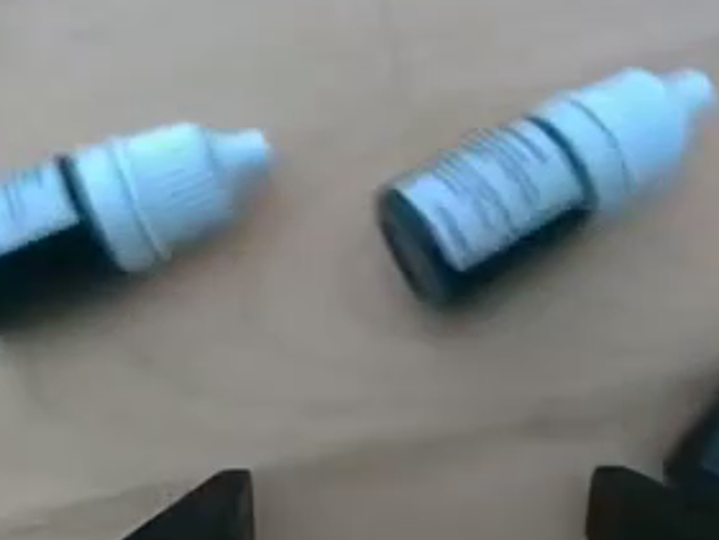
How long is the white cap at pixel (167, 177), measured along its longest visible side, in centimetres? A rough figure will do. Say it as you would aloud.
Three centimetres
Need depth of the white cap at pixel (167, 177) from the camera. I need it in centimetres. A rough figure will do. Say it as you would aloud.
Eleven centimetres
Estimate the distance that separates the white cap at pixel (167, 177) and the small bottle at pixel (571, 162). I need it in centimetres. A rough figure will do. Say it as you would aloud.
Five centimetres
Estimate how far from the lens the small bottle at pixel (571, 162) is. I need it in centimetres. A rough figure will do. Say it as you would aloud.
Eleven centimetres
